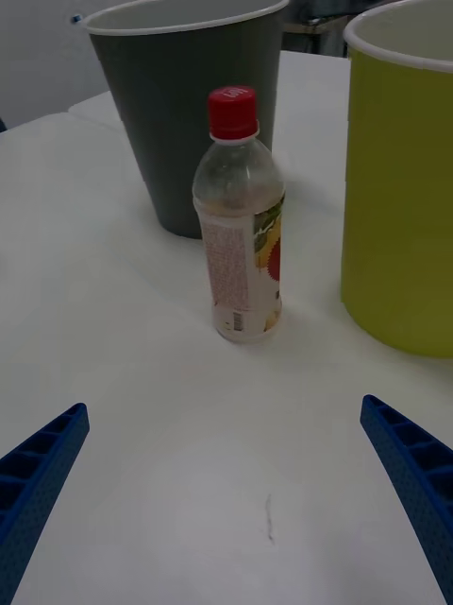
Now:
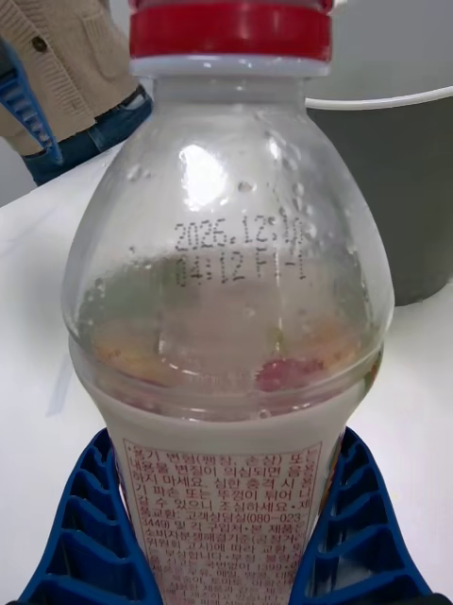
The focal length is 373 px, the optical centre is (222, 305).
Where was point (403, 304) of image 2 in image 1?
hidden
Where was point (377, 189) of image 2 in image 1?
[183, 110]
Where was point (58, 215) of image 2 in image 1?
out of view
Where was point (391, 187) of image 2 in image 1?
[192, 107]
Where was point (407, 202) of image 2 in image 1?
[207, 122]
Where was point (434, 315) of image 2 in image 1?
hidden
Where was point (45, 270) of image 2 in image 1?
out of view
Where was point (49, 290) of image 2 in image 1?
out of view
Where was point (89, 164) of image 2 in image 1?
out of view
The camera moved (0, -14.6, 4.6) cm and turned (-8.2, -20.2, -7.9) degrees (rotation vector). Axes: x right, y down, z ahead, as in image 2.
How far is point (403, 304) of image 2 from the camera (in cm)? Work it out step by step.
Match in image 1: hidden, so can't triangulate
Estimated depth: about 38.2 cm
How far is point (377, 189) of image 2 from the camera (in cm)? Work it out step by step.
Match in image 1: (183, 110)
Lens distortion: small
Without the rotation = (183, 110) rotated by (8.2, 20.2, 7.9) degrees = (355, 31)
Parallax in y = 31 - 189 = -158 px
Pixels from centre = 31 - 305 = -274 px
Depth = (focal length * move down - pixels from centre * move ahead) / parallax = (373 * (-14.6) - (-274) * 4.6) / (-158) = (-5445.8 - (-1260.4)) / (-158) = -4185.4 / (-158) = 26.5 cm
